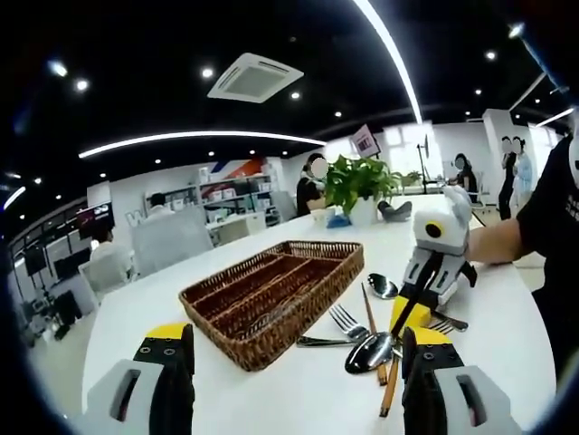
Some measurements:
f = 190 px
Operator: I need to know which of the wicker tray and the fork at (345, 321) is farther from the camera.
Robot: wicker tray
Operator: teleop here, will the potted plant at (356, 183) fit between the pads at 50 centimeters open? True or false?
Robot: True
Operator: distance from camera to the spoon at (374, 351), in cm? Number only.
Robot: 17.3
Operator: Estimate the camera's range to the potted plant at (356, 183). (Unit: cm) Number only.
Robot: 71.5
